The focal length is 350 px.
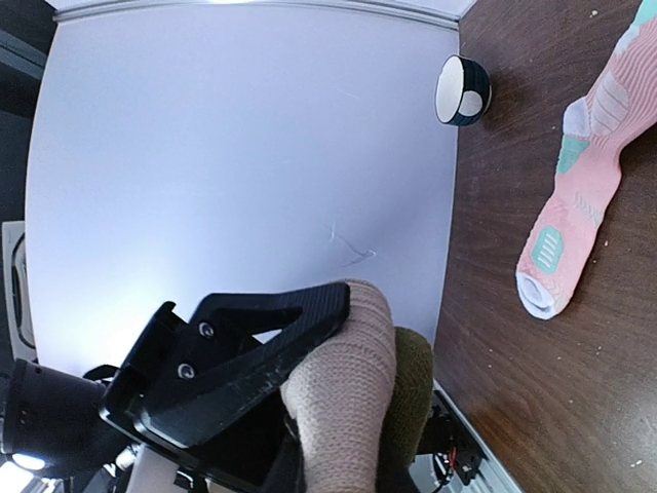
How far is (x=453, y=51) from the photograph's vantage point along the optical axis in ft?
2.054

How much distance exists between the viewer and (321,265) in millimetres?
658

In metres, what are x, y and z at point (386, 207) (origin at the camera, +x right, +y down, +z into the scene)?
(0.100, -0.069, 0.655)

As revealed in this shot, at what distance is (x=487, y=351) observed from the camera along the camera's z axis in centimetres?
44.0

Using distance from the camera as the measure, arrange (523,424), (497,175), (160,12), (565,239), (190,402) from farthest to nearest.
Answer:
(160,12) > (497,175) > (523,424) > (565,239) > (190,402)

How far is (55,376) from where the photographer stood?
137mm

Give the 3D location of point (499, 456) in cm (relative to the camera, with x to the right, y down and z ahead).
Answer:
(21.3, 27.2, 35.5)

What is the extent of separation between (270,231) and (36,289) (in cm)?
59.9

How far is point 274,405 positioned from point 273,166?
0.546 meters

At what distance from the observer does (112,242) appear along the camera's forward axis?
616mm

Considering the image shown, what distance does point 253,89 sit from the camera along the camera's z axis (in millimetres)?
612

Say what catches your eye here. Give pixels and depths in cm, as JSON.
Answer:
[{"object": "beige sock", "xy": [349, 400], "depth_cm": 8.3}]

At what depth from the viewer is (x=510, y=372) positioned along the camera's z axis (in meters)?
0.376

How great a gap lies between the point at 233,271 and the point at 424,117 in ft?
1.565

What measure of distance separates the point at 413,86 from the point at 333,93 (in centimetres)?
16.1

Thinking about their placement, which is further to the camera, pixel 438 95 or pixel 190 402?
pixel 438 95

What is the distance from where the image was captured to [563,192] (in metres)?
0.305

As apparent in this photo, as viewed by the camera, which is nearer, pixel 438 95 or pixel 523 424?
pixel 523 424
